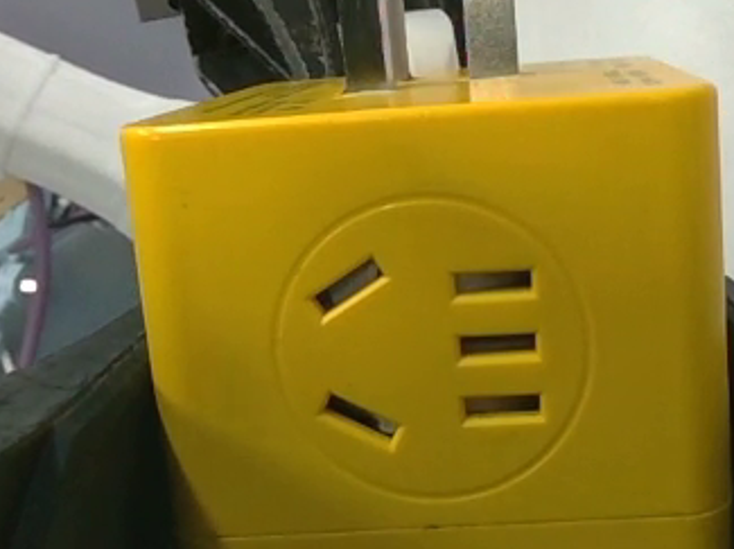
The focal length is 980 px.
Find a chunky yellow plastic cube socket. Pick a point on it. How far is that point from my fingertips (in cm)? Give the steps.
Where the fingertips would meet: pixel (460, 288), depth ~ 14.9 cm
Chunky yellow plastic cube socket: pixel (430, 247), depth ~ 9.2 cm
Ahead = object depth - fingertip depth = 9.2 - 14.9 = -5.7 cm
Right of the fingertips ~ -0.2 cm
Down from the fingertips ~ -1.1 cm
Total distance = sqrt(ahead**2 + right**2 + down**2) = sqrt((-5.7)**2 + (-0.2)**2 + (-1.1)**2) = 5.8 cm
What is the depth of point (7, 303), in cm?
81.9
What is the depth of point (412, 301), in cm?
9.3
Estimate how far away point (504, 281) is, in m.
0.094
